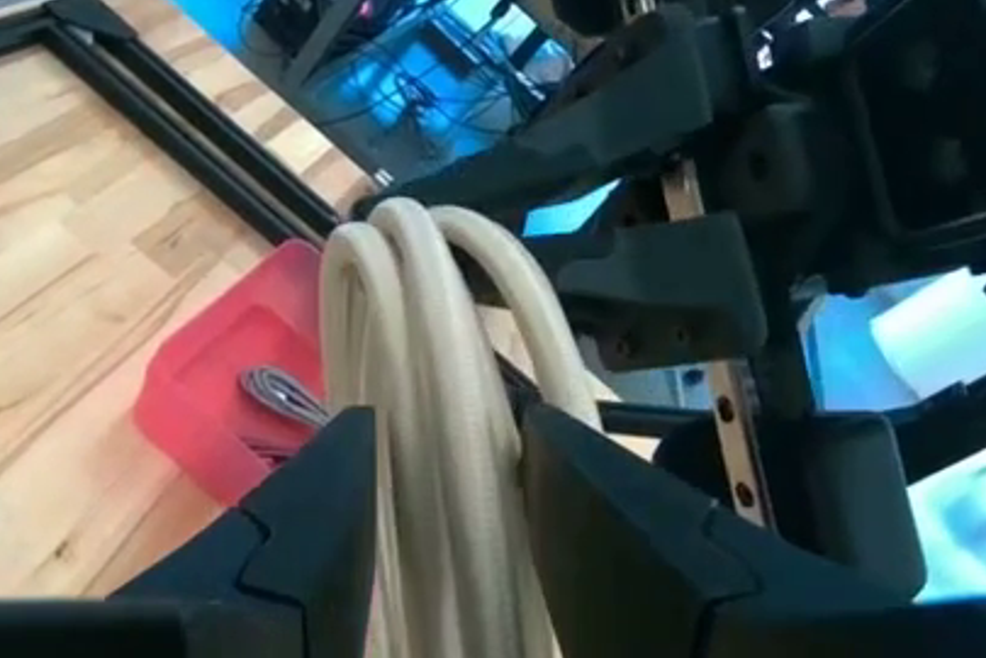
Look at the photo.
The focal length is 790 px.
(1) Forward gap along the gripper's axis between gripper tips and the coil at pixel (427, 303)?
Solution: 0.013 m
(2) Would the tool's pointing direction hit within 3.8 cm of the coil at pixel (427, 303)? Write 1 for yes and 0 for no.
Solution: 1
